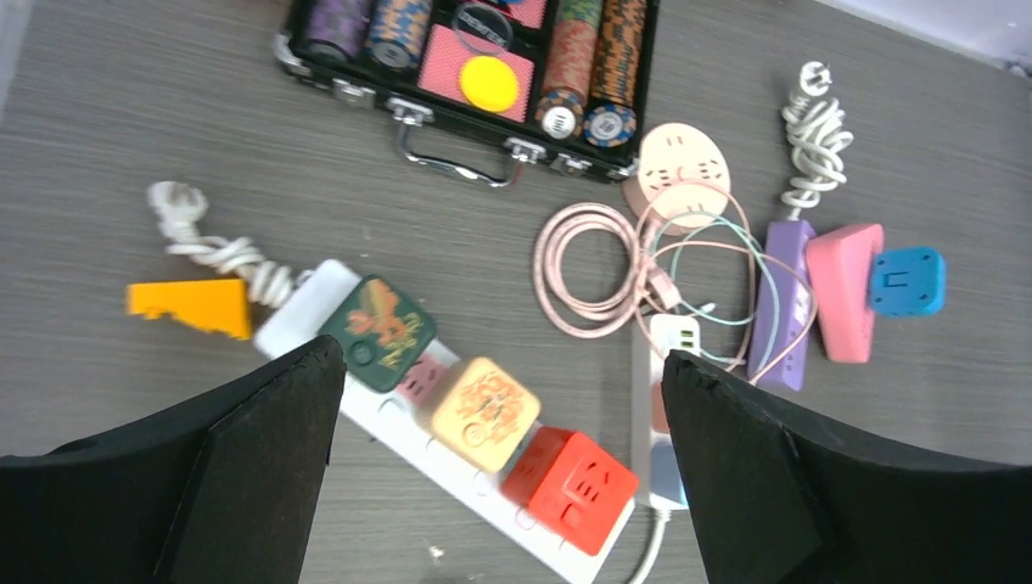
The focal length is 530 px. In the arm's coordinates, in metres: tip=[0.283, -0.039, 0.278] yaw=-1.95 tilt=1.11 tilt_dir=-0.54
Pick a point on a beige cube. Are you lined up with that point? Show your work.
Beige cube: at (484, 410)
Going straight down, the gripper lands at: (405, 386)
Offset right in the image ≈ 0.042 m
Offset up in the image ≈ -0.017 m
Image right, in the arm's axes = (cos(yaw), sin(yaw)) = (cos(-1.95), sin(-1.95)) = (-0.370, -0.929)
Image up, in the arm's axes = (-sin(yaw), cos(yaw)) = (0.929, -0.370)
Move = offset right × image right + offset up × image up = 0.042 × (-0.370, -0.929) + (-0.017) × (0.929, -0.370) = (-0.031, -0.033) m
New position = tip + move = (0.283, -0.039) + (-0.031, -0.033) = (0.252, -0.072) m
Length of the move = √((-0.031)² + (-0.033)²) = 0.045 m
Lined up (within 0.02 m)? 0.045 ≥ 0.02, so no
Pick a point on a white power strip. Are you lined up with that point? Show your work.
White power strip: at (381, 413)
Going straight down, the gripper lands at: (405, 386)
Offset right in the image ≈ -0.015 m
Offset up in the image ≈ -0.019 m
Image right, in the arm's axes = (cos(yaw), sin(yaw)) = (cos(-1.95), sin(-1.95)) = (-0.370, -0.929)
Image up, in the arm's axes = (-sin(yaw), cos(yaw)) = (0.929, -0.370)
Move = offset right × image right + offset up × image up = -0.015 × (-0.370, -0.929) + (-0.019) × (0.929, -0.370) = (-0.012, 0.021) m
New position = tip + move = (0.283, -0.039) + (-0.012, 0.021) = (0.271, -0.018) m
Length of the move = √((-0.012)² + 0.021²) = 0.024 m
Lined up (within 0.02 m)? 0.024 ≥ 0.02, so no
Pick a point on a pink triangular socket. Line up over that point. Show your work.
Pink triangular socket: at (843, 250)
Going straight down, the gripper lands at: (405, 386)
Offset right in the image ≈ 0.383 m
Offset up in the image ≈ 0.125 m
Image right, in the arm's axes = (cos(yaw), sin(yaw)) = (cos(-1.95), sin(-1.95)) = (-0.370, -0.929)
Image up, in the arm's axes = (-sin(yaw), cos(yaw)) = (0.929, -0.370)
Move = offset right × image right + offset up × image up = 0.383 × (-0.370, -0.929) + 0.125 × (0.929, -0.370) = (-0.026, -0.402) m
New position = tip + move = (0.283, -0.039) + (-0.026, -0.402) = (0.257, -0.441) m
Length of the move = √((-0.026)² + (-0.402)²) = 0.403 m
Lined up before the move (within 0.02 m)? 0.403 ≥ 0.02, so no
